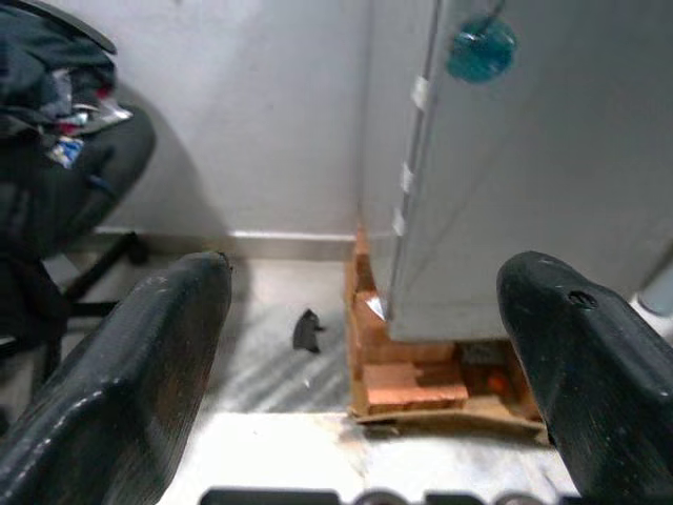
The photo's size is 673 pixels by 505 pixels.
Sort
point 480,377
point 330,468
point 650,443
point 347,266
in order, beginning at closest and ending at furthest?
point 650,443
point 330,468
point 480,377
point 347,266

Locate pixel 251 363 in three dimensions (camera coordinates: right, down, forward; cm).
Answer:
(-20.1, 25.5, 97.9)

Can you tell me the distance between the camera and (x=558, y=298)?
75 millimetres

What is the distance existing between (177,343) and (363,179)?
990 mm

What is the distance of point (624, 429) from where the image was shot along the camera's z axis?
6.1cm

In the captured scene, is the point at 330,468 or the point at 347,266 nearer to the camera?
the point at 330,468

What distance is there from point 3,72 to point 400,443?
0.942 metres

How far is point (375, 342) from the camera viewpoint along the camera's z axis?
0.874m

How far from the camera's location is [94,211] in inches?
26.28

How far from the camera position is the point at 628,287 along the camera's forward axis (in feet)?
2.495

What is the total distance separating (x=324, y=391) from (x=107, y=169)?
2.010 feet

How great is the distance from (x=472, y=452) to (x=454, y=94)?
27.44 inches

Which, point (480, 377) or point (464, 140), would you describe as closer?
point (464, 140)

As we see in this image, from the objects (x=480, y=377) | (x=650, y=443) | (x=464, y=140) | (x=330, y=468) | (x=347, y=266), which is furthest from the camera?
(x=347, y=266)

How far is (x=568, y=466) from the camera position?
0.247 ft

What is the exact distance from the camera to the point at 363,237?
102.9 cm

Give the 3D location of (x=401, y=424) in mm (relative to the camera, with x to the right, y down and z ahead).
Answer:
(127, 354, 873)

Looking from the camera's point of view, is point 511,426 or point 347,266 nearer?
point 511,426

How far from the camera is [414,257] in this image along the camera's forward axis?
0.644m

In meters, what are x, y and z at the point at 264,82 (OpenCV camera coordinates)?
(-0.167, -0.379, 0.947)

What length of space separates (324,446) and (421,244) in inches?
18.85

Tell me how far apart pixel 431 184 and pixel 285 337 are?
0.618 meters

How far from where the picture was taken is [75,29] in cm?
80.5
